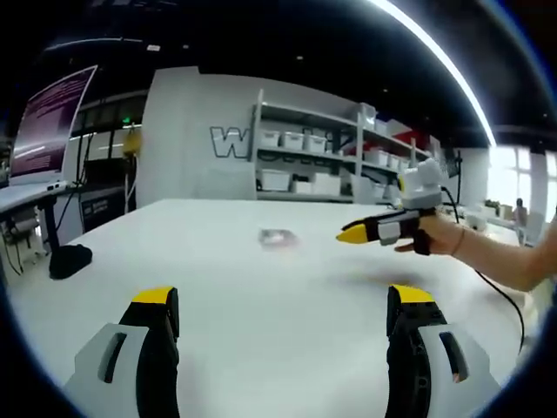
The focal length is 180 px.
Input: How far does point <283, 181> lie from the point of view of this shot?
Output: 253.9 centimeters
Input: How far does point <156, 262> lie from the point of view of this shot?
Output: 24.0 centimeters
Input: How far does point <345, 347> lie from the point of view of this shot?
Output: 12.3 centimeters
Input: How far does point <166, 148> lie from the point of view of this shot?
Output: 212.7 centimeters
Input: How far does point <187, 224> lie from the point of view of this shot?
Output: 47.9 centimeters
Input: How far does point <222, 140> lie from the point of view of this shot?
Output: 256.7 centimeters
